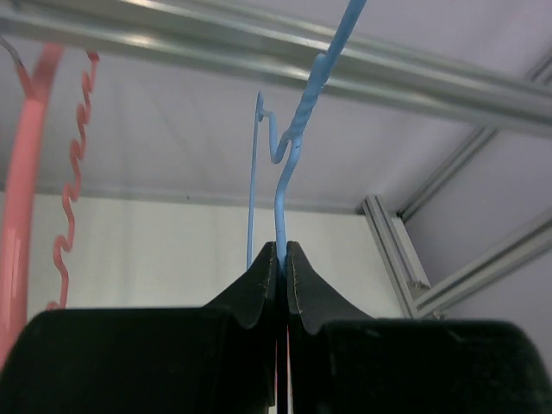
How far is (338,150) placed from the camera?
69.9 centimetres

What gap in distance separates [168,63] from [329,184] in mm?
629

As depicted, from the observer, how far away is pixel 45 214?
59.0 centimetres

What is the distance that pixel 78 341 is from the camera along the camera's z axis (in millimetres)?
32

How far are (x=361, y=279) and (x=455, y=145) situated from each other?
0.37m

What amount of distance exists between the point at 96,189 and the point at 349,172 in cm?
53.3

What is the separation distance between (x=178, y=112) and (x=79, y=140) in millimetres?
180

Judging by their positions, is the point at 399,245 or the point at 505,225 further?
the point at 399,245

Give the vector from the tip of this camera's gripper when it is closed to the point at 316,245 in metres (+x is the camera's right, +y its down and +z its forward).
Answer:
(0.077, 0.064, 0.590)

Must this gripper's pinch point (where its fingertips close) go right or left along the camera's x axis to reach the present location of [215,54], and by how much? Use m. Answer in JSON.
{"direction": "left", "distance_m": 0.035}

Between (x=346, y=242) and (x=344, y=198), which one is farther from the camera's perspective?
(x=344, y=198)

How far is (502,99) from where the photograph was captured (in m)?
0.25

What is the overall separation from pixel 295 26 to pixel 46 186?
25.28 inches

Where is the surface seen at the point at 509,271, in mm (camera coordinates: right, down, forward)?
(353, 98, 513)

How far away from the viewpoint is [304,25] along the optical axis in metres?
0.19

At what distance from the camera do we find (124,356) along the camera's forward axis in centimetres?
3.1

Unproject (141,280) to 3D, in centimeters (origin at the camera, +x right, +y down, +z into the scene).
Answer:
(-23.7, 12.5, 57.1)

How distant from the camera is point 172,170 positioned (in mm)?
665

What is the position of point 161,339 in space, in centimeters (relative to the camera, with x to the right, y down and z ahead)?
(-1.1, 1.3, 3.2)

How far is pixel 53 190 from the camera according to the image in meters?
0.64

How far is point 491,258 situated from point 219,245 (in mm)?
471

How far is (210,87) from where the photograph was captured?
53.6 cm

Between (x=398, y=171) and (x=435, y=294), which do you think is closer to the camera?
(x=435, y=294)

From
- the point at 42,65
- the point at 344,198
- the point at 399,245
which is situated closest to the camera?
the point at 42,65

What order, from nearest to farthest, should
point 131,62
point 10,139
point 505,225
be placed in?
1. point 131,62
2. point 10,139
3. point 505,225

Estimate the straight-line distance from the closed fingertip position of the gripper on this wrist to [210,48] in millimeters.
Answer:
112

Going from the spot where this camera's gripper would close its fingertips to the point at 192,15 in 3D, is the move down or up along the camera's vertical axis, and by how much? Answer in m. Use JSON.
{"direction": "up", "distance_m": 0.112}
